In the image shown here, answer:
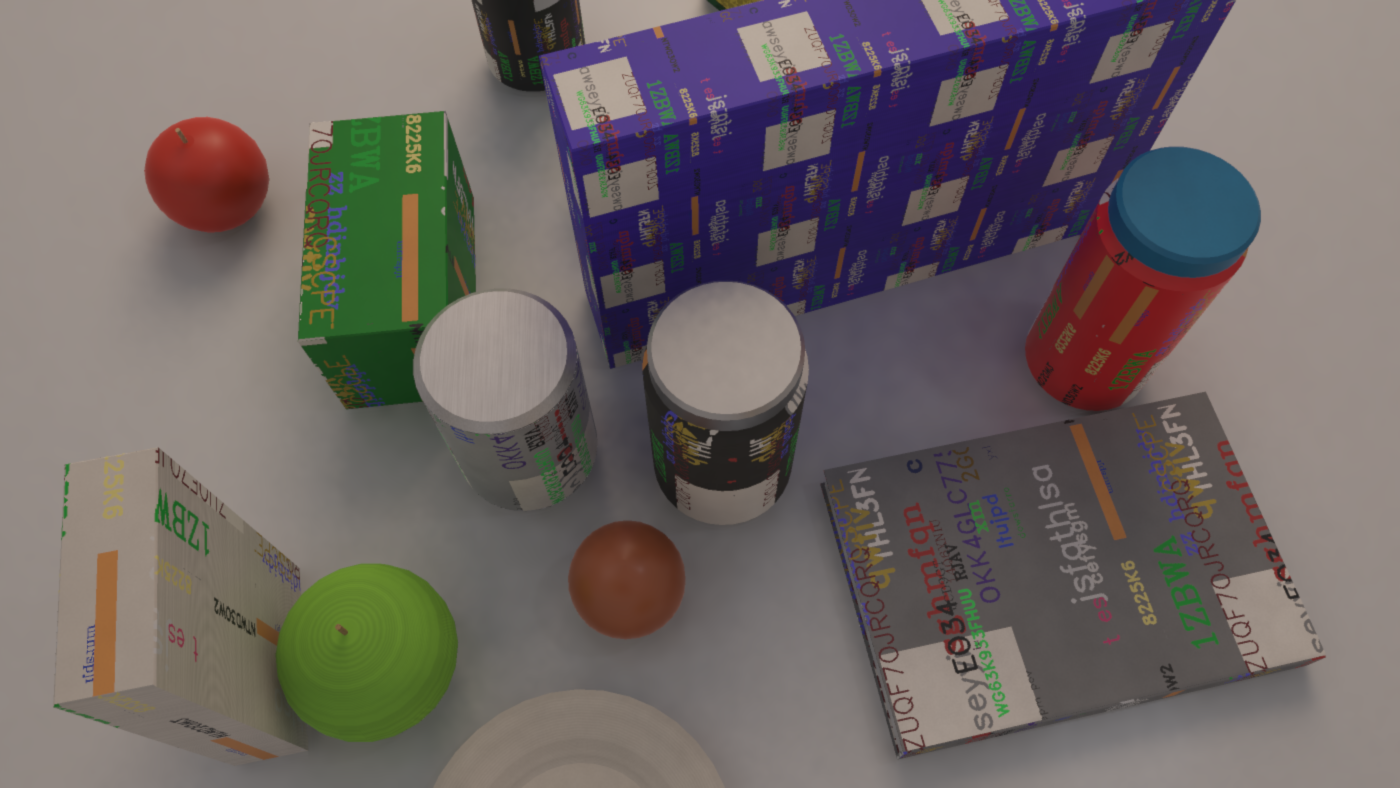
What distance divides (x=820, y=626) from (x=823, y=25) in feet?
0.937

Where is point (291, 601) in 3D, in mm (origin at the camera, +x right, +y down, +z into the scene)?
(-201, 102, 545)

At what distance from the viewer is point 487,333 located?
502 mm

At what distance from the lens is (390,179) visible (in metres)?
0.575

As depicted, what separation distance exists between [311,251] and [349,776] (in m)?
0.257

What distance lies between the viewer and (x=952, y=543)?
551mm

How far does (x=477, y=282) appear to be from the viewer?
0.641 meters

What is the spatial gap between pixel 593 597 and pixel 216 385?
0.858ft

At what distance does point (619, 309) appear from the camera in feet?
1.842

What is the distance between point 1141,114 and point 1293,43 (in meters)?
0.244

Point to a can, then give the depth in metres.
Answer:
[508,397], 0.488 metres

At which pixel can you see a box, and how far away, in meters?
[381,249], 0.556 meters

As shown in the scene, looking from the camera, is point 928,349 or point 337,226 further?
point 928,349

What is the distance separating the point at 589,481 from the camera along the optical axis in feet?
1.929

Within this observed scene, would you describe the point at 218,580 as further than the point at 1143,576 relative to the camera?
No

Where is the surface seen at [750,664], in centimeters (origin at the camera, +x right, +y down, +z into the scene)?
(2.5, 13.4, 54.6)

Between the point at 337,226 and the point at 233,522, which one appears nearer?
the point at 233,522

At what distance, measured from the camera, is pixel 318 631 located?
48.1 centimetres

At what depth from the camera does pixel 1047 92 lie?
0.510 m
